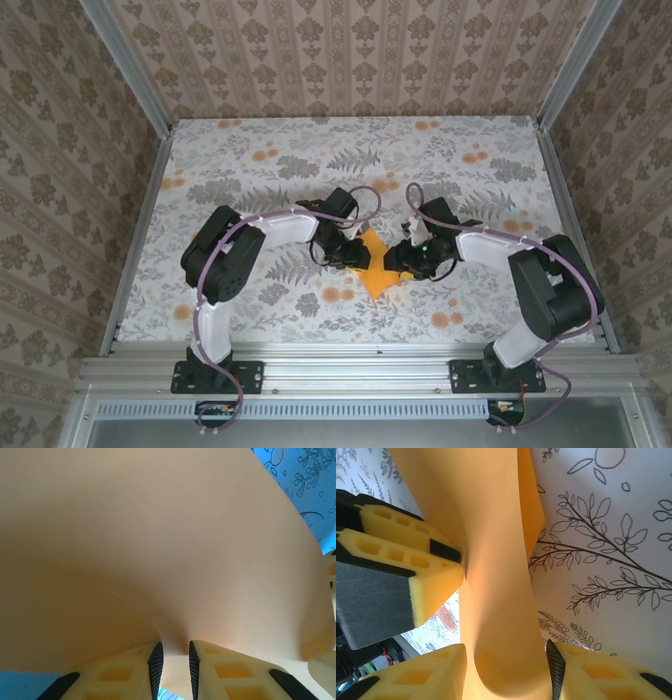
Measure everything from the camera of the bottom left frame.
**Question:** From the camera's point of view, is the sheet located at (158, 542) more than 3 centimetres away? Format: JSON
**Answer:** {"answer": true}

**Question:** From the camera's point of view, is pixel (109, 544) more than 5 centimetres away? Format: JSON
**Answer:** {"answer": true}

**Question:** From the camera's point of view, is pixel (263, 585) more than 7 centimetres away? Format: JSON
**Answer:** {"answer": true}

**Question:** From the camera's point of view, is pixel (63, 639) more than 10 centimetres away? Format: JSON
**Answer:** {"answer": false}

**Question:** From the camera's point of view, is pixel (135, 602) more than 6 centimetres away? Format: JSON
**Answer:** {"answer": true}

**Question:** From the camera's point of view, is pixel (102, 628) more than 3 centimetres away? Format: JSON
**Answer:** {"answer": true}

